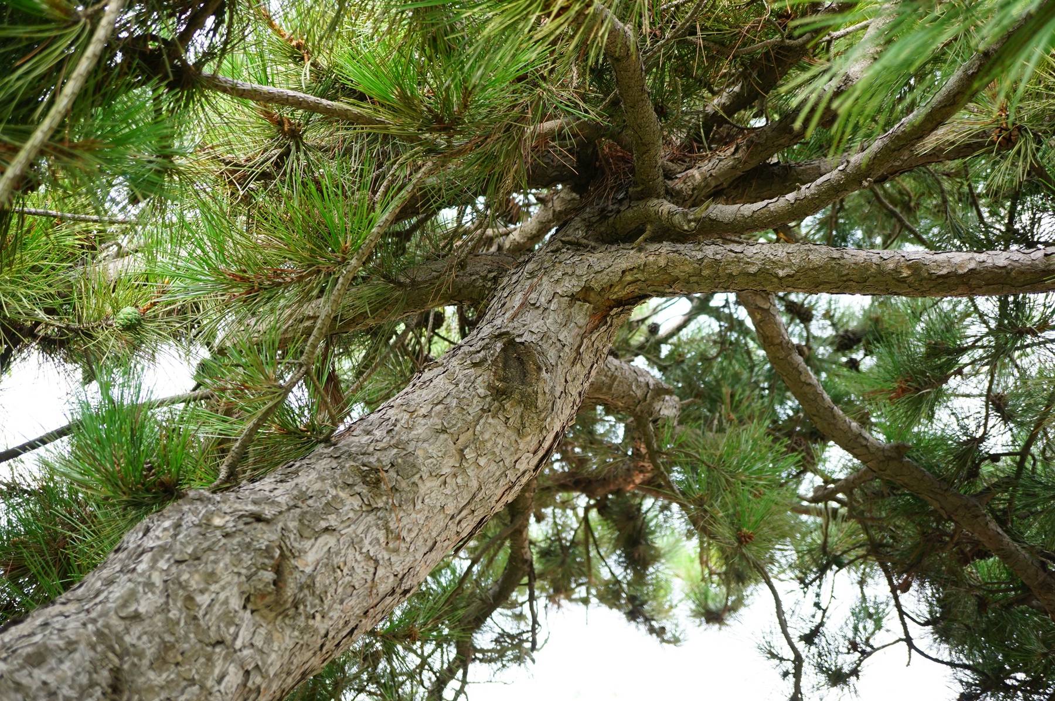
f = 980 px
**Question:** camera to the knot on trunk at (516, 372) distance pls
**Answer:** 6.3 ft

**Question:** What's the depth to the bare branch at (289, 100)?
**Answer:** 5.5 ft

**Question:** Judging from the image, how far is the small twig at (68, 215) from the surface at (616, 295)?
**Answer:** 3.6 ft

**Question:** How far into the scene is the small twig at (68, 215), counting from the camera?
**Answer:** 6.0 ft

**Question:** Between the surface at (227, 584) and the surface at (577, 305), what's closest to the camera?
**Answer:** The surface at (227, 584)

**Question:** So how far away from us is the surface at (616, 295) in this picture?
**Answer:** 6.9 ft

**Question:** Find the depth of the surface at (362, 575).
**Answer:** 5.2 ft

